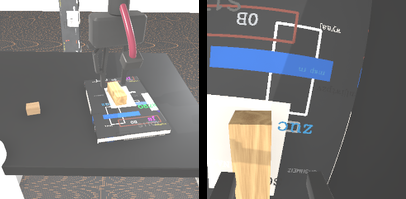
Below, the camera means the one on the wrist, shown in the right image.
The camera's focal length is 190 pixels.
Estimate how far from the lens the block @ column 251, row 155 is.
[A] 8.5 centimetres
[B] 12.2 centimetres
B
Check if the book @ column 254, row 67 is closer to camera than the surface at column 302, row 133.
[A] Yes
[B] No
A
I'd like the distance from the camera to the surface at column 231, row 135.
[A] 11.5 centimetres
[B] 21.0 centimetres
A
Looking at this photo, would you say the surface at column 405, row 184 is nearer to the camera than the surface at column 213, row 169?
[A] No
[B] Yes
A
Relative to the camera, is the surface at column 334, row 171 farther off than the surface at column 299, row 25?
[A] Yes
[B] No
A
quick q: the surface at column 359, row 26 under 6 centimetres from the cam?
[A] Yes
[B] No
B
